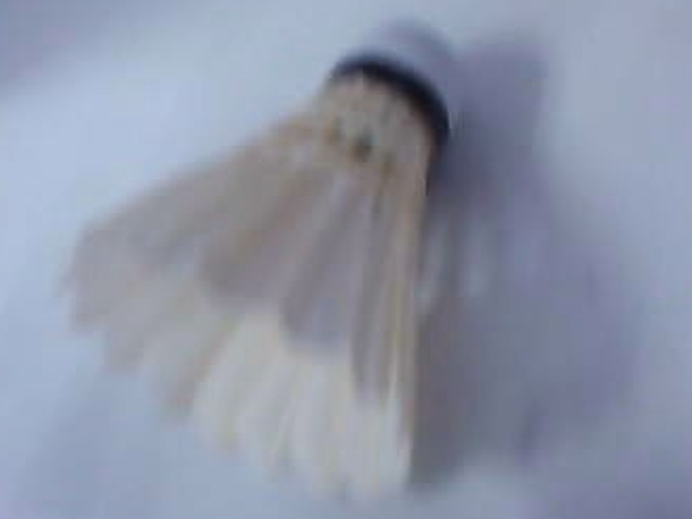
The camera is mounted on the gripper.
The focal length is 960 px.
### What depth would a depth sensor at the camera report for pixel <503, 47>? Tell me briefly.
From where the picture was taken, pixel <503, 47> is about 208 mm away.

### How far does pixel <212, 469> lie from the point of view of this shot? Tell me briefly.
The camera sees pixel <212, 469> at a depth of 186 mm.

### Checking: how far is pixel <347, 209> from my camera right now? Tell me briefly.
The estimated depth of pixel <347, 209> from the camera is 159 mm.

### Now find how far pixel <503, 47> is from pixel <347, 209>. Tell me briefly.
The actual distance between pixel <347, 209> and pixel <503, 47> is close to 71 mm.

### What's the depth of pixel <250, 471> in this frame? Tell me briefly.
The z-distance from the camera to pixel <250, 471> is 184 mm.

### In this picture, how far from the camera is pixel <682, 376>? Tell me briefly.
From the viewpoint of this photo, pixel <682, 376> is 165 mm away.

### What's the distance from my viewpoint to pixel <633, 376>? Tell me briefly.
Pixel <633, 376> has a depth from the camera of 168 mm.

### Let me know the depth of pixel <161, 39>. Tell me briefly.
Measured from the camera, pixel <161, 39> is 244 mm away.

